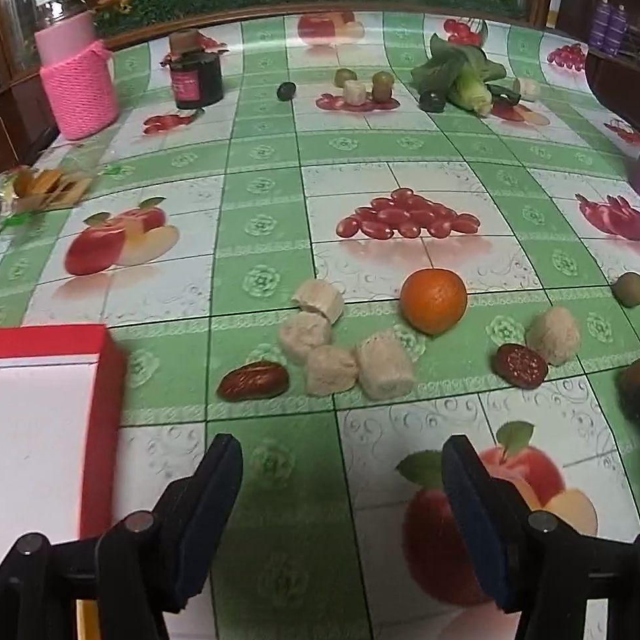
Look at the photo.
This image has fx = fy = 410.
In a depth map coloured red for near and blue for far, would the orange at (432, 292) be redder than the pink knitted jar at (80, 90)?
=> Yes
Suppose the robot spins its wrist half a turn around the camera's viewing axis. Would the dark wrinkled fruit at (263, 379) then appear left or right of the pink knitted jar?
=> Left
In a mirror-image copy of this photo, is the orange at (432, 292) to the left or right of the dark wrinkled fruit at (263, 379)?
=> Left
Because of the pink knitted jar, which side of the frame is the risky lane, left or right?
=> Left
